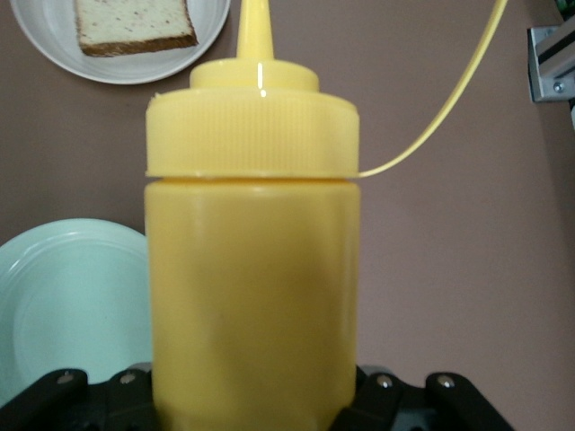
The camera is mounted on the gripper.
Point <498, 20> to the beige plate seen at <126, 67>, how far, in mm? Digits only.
394

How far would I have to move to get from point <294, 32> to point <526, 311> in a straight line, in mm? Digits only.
369

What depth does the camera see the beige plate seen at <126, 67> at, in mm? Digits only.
332

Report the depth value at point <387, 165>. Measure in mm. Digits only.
346

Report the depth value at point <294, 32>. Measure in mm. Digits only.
356

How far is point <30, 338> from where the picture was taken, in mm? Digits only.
300

